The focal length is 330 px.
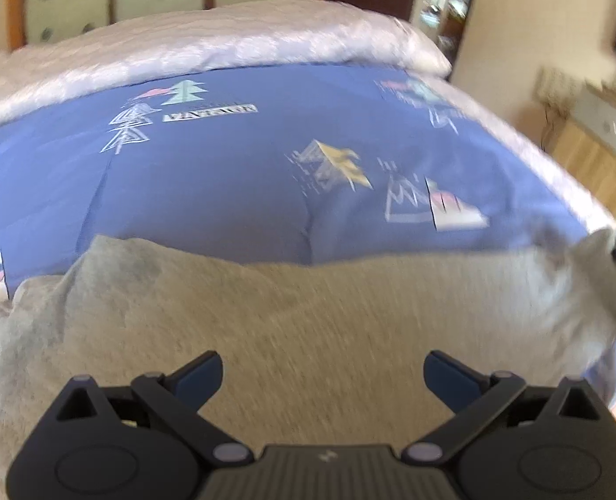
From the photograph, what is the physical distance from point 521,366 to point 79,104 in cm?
91.3

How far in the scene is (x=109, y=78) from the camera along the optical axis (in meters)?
0.62

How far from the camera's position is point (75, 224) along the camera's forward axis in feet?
1.02

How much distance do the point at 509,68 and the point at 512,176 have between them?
1.47 m

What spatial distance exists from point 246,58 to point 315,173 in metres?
0.52

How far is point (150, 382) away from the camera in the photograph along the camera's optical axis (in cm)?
8.2

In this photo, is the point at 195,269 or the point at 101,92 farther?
the point at 101,92

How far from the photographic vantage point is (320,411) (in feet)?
0.59

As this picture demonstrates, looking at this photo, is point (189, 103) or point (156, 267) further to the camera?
point (189, 103)

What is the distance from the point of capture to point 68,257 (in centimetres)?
27.7

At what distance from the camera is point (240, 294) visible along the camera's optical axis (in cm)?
23.2

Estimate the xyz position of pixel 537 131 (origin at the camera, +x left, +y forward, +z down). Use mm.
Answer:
(-1159, 1307, -642)

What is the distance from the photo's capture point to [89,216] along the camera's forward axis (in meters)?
0.32

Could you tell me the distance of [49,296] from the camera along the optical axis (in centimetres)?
19.3

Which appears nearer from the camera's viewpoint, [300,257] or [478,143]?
[300,257]

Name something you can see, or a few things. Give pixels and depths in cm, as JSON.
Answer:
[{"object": "grey pants", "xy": [302, 328], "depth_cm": 21.7}, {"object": "bed", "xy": [231, 187], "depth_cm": 37.2}]

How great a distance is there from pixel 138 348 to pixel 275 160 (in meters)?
0.30

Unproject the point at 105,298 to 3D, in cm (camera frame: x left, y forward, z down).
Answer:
(15.2, 21.1, 3.3)
